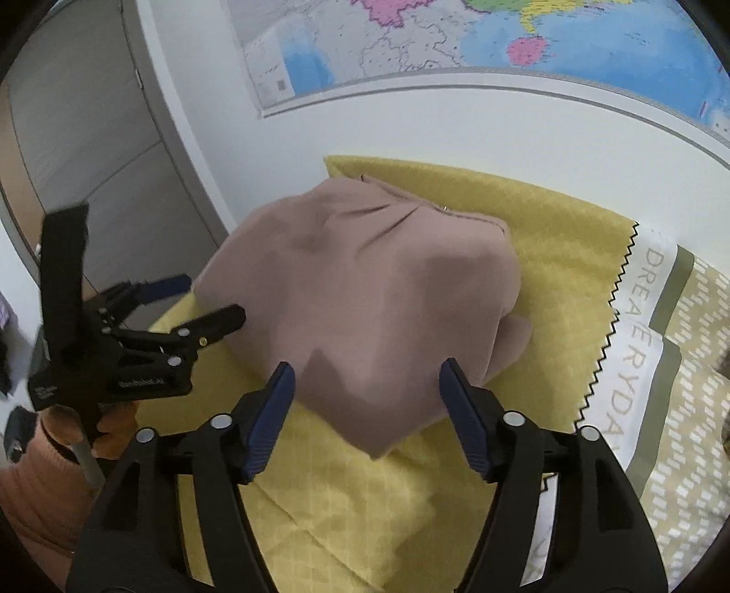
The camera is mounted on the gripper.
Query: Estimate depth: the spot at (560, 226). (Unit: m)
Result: Its depth is about 0.187 m.
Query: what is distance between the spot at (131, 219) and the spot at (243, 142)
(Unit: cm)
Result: About 71.3 cm apart.
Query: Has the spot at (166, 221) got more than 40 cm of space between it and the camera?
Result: Yes
